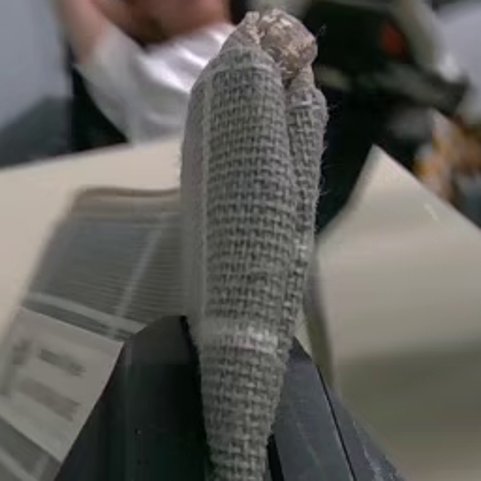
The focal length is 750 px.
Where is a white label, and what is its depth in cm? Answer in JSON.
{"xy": [49, 372], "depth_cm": 17.6}
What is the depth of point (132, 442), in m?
0.066
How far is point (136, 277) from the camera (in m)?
0.157
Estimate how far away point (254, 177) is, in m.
0.076
